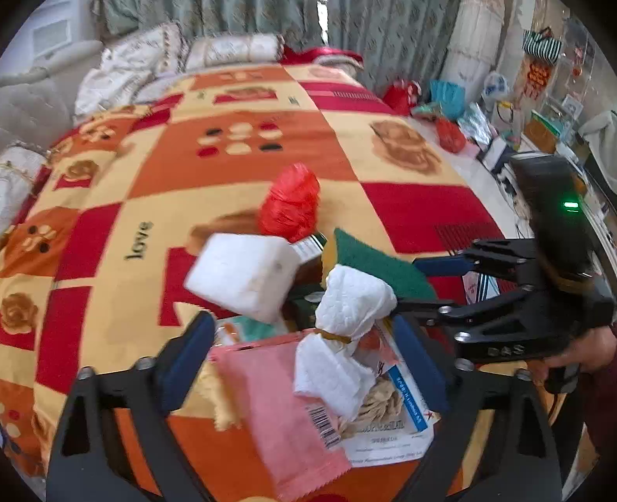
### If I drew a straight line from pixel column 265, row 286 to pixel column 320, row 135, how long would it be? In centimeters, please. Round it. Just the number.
33

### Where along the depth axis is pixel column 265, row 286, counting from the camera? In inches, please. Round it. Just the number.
6

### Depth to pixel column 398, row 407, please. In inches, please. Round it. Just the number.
5

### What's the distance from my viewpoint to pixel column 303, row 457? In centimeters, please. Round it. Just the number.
8

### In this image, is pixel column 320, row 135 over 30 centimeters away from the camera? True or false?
True.

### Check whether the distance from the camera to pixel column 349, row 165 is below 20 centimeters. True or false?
False.

